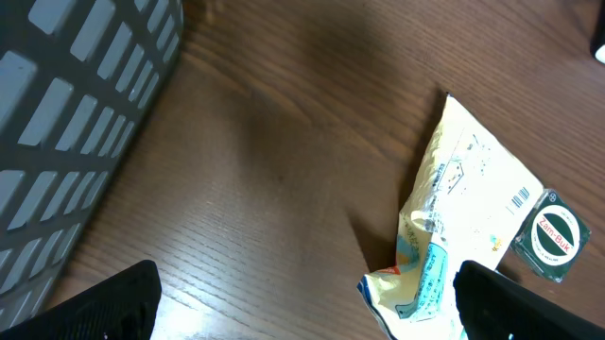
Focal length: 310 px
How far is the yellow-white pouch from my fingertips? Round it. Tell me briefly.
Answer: The gap between the jaw tips and the yellow-white pouch is about 20 cm.
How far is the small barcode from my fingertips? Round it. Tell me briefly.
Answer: The gap between the jaw tips and the small barcode is about 25 cm.
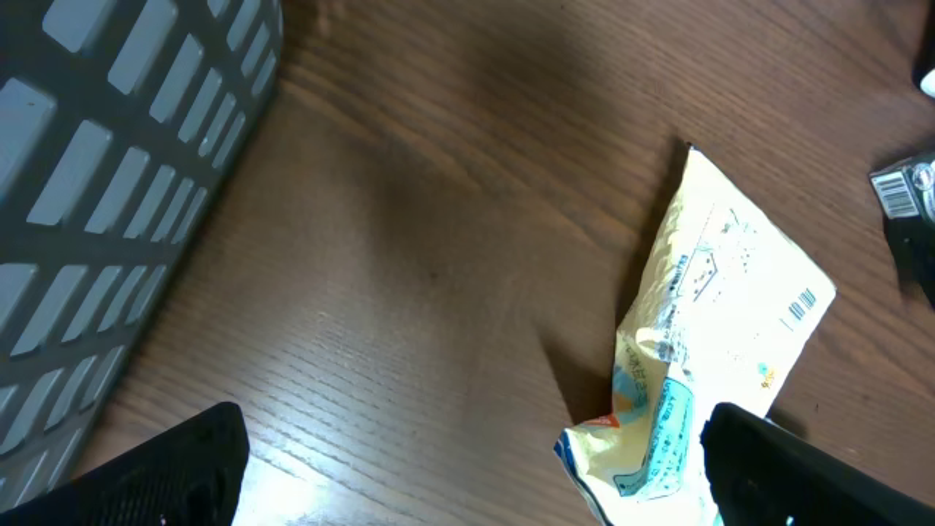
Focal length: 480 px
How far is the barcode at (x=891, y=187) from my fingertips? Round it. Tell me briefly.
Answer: The gap between the jaw tips and the barcode at (x=891, y=187) is about 37 cm.
